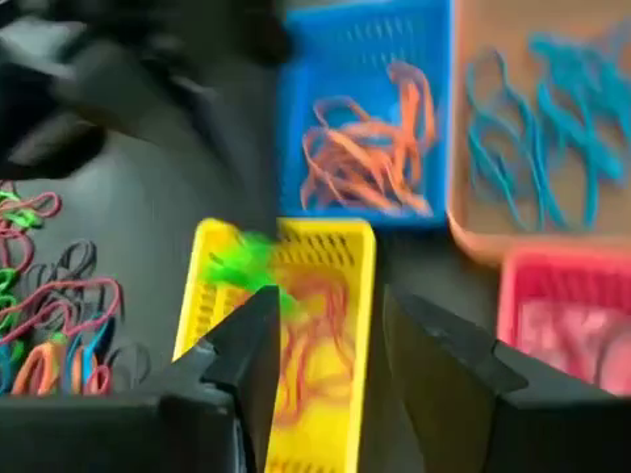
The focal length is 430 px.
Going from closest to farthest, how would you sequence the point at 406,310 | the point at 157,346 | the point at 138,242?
the point at 406,310
the point at 157,346
the point at 138,242

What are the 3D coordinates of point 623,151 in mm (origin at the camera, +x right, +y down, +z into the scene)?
(183, -50, 265)

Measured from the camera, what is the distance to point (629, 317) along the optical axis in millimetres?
239

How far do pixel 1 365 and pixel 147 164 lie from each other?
0.714 ft

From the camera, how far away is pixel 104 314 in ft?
1.114

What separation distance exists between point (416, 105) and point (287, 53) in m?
0.174

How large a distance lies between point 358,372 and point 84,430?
19.7cm

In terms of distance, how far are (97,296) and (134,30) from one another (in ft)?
0.903

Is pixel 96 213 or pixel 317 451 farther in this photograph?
pixel 96 213

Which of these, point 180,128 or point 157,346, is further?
point 157,346

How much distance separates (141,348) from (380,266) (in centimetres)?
19.5

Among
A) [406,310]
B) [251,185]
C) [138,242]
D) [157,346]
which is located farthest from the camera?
[138,242]

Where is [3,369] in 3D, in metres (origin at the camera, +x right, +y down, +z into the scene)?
(-0.273, 0.117, 0.351)

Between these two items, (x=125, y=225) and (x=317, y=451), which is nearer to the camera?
(x=317, y=451)

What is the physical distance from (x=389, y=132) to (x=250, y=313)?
0.243m

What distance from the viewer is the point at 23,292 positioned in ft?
1.240

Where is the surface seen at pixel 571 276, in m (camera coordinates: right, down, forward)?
(0.126, 0.020, 0.219)

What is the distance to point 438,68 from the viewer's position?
1.031 feet

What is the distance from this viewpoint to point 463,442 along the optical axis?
0.068 meters

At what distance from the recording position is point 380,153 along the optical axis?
0.301m

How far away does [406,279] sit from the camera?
283 millimetres

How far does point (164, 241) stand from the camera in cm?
34.9

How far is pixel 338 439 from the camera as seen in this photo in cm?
26.0
